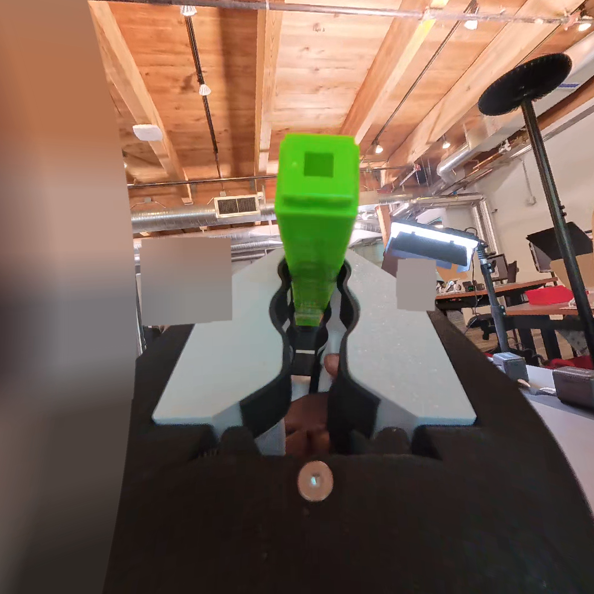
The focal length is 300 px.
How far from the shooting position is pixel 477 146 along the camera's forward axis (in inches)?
142.56

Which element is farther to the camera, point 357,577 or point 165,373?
point 165,373

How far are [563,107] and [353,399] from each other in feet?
19.798

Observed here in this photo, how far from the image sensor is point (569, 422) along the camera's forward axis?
502 millimetres

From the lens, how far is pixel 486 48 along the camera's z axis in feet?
9.773

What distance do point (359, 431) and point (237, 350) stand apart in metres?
0.038

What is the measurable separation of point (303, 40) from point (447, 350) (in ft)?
11.700

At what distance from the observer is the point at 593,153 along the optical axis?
143.79 inches

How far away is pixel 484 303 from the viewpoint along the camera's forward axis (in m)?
2.491

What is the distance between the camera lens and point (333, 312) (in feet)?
0.622

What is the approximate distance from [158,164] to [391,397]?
5406mm

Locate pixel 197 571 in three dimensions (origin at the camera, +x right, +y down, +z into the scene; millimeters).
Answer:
(-13, 36, 45)

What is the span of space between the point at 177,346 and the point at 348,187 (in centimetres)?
6.0

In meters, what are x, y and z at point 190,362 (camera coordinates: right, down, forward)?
(-0.026, 0.016, 0.079)

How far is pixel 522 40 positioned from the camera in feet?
8.460

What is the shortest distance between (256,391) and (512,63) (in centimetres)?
422.6

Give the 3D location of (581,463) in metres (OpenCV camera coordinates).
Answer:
(0.378, 0.219, 0.399)

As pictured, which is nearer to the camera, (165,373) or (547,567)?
(547,567)

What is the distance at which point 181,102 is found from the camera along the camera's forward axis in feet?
10.934

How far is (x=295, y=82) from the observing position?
3.212m
